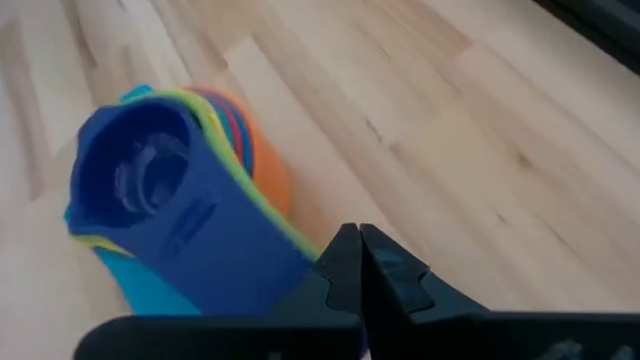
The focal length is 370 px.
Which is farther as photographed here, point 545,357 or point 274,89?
point 274,89

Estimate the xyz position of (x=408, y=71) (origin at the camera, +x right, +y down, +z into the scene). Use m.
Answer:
(0.048, -0.059, 0.197)

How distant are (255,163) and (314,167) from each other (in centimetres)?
5.7

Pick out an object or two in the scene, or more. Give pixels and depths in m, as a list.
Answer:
- dark blue cup (138,173): 0.149 m
- dark blue handle (212,246): 0.117 m

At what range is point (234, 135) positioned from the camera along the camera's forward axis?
138mm

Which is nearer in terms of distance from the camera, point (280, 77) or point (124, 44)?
point (280, 77)

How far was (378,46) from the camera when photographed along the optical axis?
208 mm

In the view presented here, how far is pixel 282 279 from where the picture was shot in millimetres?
112

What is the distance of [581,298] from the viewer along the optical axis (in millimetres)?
140

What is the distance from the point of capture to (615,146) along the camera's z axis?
0.154m

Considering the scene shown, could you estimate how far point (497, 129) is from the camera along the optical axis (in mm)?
172

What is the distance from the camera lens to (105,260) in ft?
0.442

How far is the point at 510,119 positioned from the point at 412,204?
0.063 metres

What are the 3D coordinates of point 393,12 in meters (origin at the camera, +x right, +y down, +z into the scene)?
(0.044, -0.099, 0.213)

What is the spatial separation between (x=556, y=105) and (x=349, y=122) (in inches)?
3.90

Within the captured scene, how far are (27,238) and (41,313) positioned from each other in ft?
0.174

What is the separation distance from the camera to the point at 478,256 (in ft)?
0.510

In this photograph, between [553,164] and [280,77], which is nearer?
[553,164]
